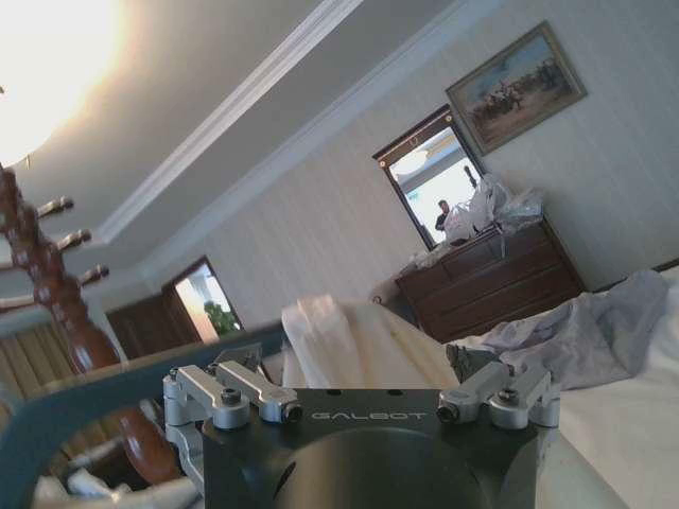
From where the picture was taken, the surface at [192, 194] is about 4.0 m away.
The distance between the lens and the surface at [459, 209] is 3.2 m.
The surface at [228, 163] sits 3.7 m from the camera.
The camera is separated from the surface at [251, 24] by 2.4 m.
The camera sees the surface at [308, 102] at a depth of 3.4 m.
